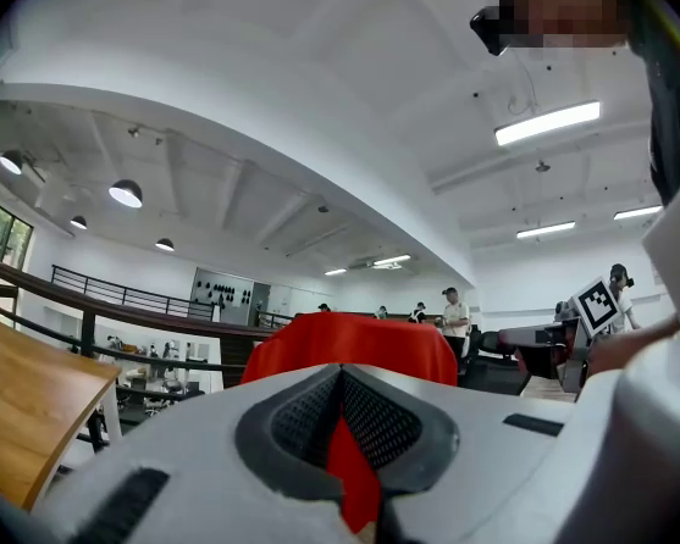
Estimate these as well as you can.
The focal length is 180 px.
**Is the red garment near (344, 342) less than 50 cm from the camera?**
Yes.

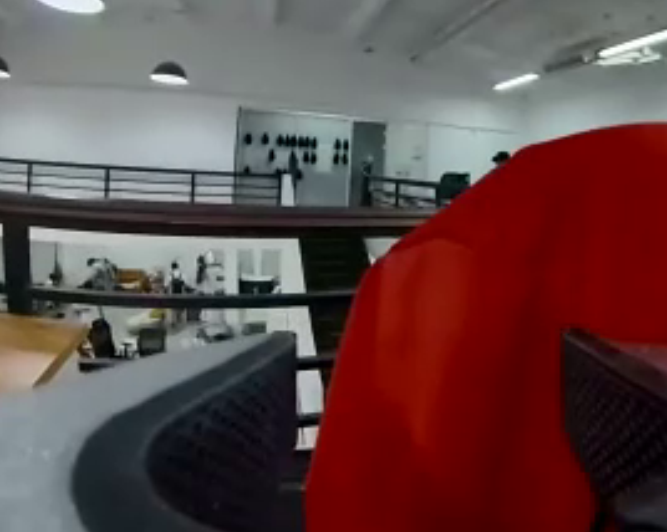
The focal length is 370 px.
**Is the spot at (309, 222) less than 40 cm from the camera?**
No.

